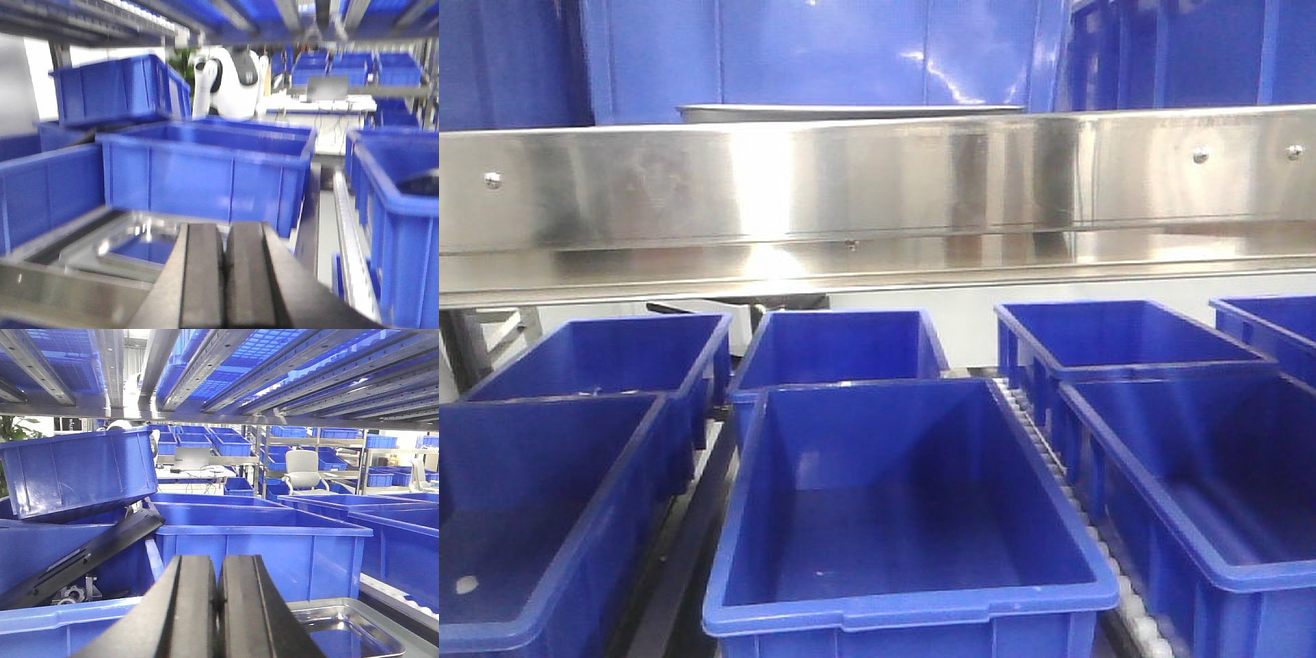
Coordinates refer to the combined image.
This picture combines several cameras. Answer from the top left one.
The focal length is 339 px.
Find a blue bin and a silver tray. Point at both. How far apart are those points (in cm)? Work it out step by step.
Blue bin: at (205, 168), depth ≈ 70.5 cm
Silver tray: at (123, 241), depth ≈ 65.9 cm
Difference across the image ≈ 21.0 cm
Depth difference = 70.5 − 65.9 = 4.6 cm
Straight-line distance = √(difference across the image² + depth difference²) = √(21.0² + 4.6²) = 21.5 cm
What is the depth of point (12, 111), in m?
1.134
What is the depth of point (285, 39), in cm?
109.8
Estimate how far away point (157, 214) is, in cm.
75.7
